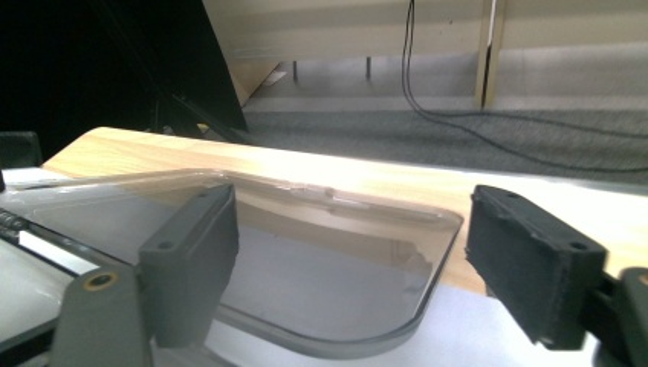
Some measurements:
* **farther one between pixel (459,165) and pixel (93,133):** Pixel (459,165)
* **pixel (448,149) range from camera:** 119 centimeters
* **which farther pixel (126,89) vs pixel (274,133):** Pixel (274,133)
* **pixel (93,133) distance from pixel (567,94):** 149 centimeters
* **pixel (567,94) distance to camera:** 124 centimeters
